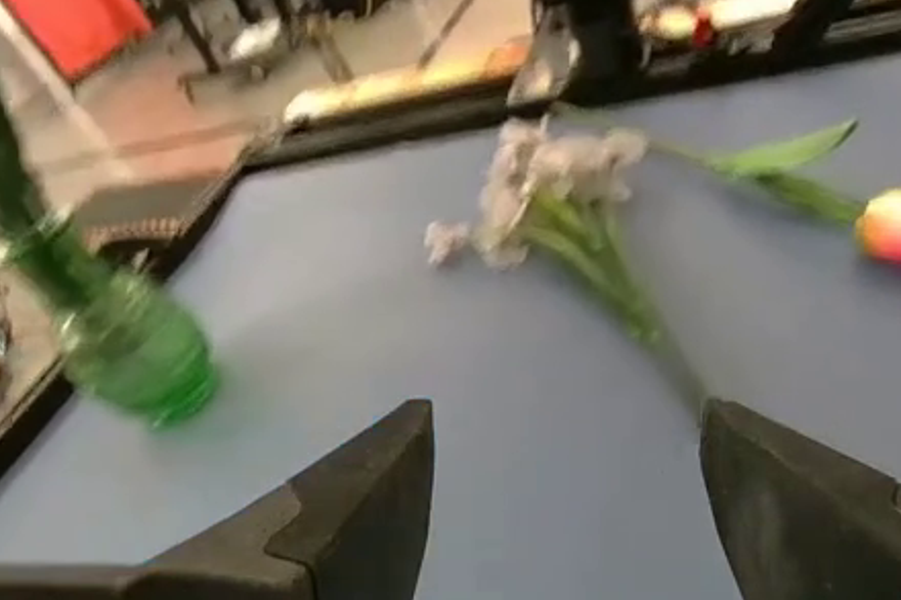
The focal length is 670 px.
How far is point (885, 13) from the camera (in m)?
0.48
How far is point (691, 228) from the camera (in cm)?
38.8
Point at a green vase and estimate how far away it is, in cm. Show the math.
Location: (138, 359)
Opposite edges: (4, 242), (202, 407)
Apparent size = sqrt((202 - 4)**2 + (407 - 242)**2) = 258 px
True size ~ 13.7 cm
Distance = focal length * true size / apparent size = 670 * 13.7 / 258 = 35.6 cm
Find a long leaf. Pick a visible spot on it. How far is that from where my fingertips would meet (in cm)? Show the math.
Where the fingertips would meet: at (571, 427), depth ~ 11.0 cm
Long leaf: at (775, 158), depth ~ 37.5 cm
Ahead = object depth - fingertip depth = 37.5 - 11.0 = 26.5 cm
Right of the fingertips ~ 14.0 cm
Down from the fingertips ~ -10.6 cm
Distance = sqrt(ahead**2 + right**2 + down**2) = sqrt(26.5**2 + 14.0**2 + (-10.6)**2) = 31.8 cm
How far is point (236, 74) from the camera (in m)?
4.11
